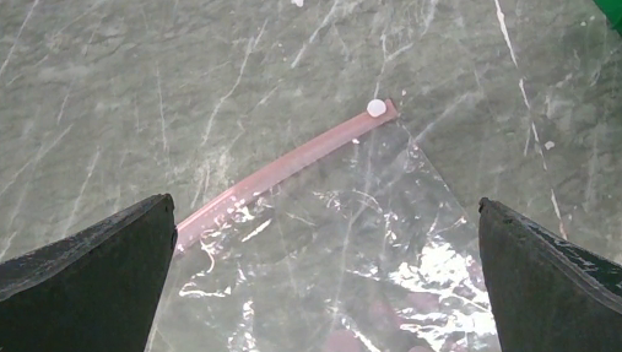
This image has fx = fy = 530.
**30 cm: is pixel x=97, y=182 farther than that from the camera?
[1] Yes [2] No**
1

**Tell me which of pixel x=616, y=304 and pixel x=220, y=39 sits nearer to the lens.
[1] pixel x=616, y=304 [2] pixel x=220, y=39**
1

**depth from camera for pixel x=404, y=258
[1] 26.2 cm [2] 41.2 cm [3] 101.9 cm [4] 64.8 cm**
2

